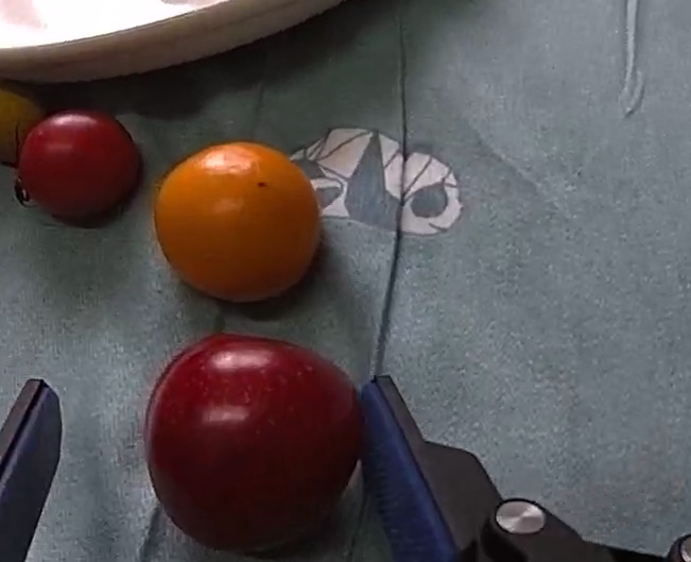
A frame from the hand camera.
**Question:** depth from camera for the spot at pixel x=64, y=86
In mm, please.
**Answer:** About 196 mm from the camera.

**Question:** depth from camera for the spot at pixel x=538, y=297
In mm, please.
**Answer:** About 134 mm.

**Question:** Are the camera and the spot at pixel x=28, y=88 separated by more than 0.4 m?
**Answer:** Nope.

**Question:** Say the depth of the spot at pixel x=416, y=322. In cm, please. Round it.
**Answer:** Approximately 14 cm.

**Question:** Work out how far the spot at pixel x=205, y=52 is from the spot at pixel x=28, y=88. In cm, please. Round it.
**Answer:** Just about 6 cm.

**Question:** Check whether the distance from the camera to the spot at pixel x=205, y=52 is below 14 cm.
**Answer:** Nope.

